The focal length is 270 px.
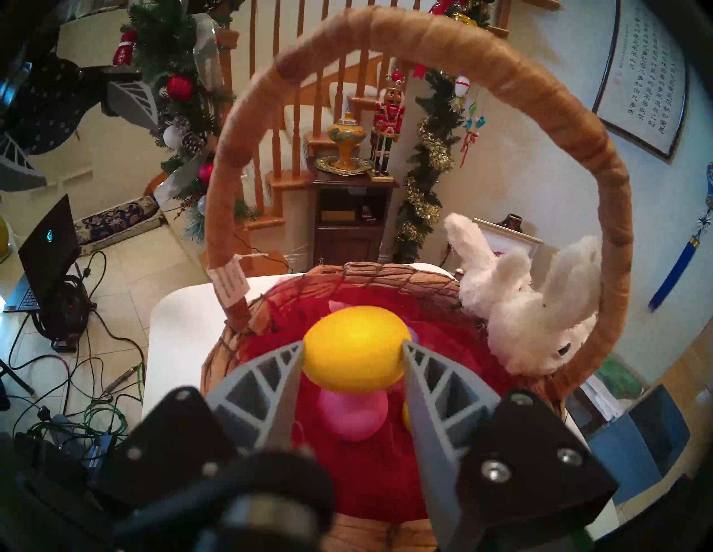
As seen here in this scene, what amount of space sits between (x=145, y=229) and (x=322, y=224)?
59.66 inches

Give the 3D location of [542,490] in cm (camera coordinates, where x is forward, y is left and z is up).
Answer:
(4.2, -3.7, -4.2)

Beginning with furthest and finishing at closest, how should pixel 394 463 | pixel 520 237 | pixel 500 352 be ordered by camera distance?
pixel 520 237 → pixel 500 352 → pixel 394 463

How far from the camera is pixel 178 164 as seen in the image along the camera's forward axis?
0.80m

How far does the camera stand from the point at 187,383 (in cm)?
26.3

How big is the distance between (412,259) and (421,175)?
16.30 inches

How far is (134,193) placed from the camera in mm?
1842

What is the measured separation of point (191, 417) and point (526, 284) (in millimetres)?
190

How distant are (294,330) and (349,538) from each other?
13.3 centimetres

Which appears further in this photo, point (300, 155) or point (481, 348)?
point (300, 155)

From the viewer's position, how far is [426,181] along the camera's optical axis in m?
1.13

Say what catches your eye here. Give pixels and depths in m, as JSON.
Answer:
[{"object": "tall arched handle", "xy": [417, 42], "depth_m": 0.066}, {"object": "yellow easter egg", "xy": [353, 346], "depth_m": 0.114}, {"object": "white plush bunny", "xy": [529, 309], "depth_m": 0.160}, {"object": "pink egg", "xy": [353, 416], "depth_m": 0.134}]

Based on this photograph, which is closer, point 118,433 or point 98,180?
point 118,433

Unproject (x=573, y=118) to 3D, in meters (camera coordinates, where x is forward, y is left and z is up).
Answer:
(0.065, -0.064, 0.044)

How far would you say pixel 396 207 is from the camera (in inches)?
49.71

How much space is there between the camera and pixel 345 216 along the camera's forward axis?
1.13 metres

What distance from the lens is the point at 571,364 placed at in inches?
5.52

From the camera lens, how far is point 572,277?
115mm
